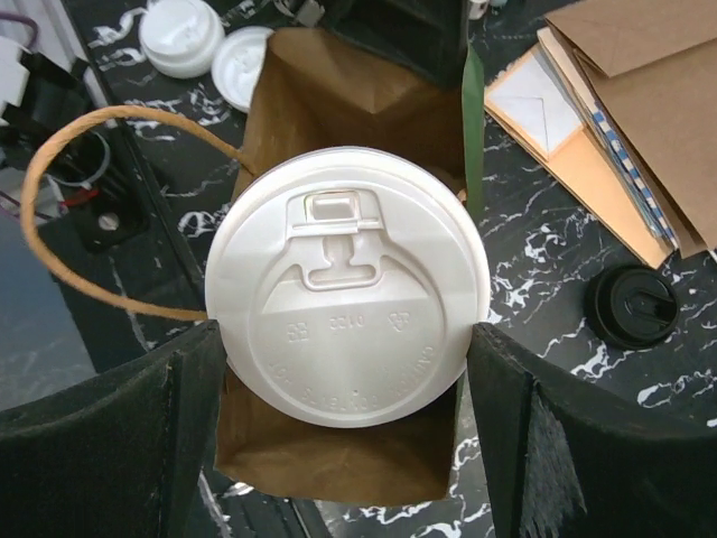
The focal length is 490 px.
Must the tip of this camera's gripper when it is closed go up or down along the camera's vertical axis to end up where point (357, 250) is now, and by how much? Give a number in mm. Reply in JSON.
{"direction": "up", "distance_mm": 24}

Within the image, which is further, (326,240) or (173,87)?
(173,87)

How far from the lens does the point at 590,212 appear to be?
0.518 metres

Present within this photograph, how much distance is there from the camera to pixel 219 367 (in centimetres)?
14.0

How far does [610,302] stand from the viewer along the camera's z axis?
46.6cm

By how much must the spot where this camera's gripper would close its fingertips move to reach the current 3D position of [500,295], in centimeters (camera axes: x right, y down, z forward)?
(15.1, 0.8, 35.1)

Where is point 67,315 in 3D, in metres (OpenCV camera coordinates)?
(-0.295, 0.047, 0.496)

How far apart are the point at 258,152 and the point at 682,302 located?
477 millimetres

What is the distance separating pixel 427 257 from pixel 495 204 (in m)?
0.412

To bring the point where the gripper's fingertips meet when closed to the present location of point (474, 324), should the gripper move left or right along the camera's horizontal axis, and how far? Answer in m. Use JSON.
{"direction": "right", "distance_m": 0.038}

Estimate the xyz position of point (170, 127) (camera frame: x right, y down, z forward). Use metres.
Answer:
(-0.207, -0.156, 0.540)

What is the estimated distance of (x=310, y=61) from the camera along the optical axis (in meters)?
0.239

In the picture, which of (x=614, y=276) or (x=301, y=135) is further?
(x=614, y=276)

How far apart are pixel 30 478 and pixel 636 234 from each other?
562mm

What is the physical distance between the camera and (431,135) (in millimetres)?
291

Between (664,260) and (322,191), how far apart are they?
505 millimetres

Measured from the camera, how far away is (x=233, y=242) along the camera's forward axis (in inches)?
5.20

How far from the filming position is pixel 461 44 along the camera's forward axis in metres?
0.216

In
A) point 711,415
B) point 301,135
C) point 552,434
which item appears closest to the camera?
point 552,434

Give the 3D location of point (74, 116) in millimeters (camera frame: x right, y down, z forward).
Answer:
(-246, -132, 425)

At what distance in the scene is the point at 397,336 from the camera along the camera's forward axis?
14.3 cm

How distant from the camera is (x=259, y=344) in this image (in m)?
0.144

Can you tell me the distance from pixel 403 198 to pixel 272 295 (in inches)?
1.81

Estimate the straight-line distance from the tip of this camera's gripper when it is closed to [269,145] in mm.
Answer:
134

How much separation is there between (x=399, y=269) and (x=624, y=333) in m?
0.412

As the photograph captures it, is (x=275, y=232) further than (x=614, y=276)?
No

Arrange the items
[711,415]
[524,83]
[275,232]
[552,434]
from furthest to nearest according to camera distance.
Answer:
[524,83] → [711,415] → [275,232] → [552,434]
